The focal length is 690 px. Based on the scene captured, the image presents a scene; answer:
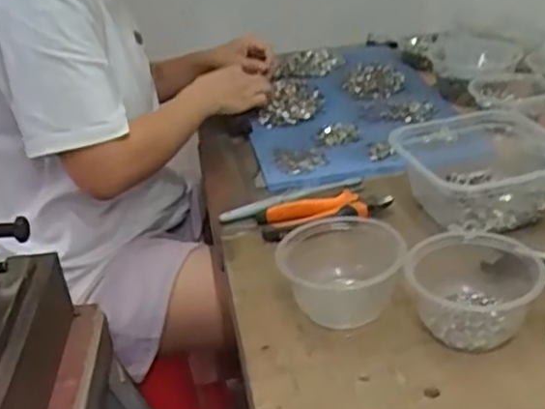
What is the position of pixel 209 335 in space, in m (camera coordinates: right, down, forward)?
(-0.084, 0.175, 0.918)

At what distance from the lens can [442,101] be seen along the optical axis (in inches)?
41.31

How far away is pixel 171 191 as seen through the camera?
3.392 feet

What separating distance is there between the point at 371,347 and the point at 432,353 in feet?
0.170

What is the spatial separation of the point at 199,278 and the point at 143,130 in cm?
21.2

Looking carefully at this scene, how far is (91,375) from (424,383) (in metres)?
0.318

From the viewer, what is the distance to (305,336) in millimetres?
611

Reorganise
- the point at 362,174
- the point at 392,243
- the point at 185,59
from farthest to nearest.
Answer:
1. the point at 185,59
2. the point at 362,174
3. the point at 392,243

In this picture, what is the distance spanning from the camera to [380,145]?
2.856ft

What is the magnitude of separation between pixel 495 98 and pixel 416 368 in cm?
52.4

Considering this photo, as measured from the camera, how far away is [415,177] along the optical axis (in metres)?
0.778

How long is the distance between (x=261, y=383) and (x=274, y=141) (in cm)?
47.2

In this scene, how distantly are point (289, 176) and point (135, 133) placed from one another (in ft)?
0.685

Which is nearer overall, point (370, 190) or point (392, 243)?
point (392, 243)

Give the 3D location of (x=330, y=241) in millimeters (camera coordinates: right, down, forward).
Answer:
(56, 35, 659)

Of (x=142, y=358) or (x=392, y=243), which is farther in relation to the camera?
(x=142, y=358)

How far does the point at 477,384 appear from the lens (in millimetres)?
537

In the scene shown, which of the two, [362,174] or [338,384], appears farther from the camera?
[362,174]

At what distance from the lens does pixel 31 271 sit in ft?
2.160

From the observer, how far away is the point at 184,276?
3.062ft

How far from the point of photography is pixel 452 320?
590 millimetres

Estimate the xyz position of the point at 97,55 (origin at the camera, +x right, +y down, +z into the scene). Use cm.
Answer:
(-20.8, -17.7, 83.7)

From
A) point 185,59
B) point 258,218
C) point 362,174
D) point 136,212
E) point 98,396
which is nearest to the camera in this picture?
point 98,396
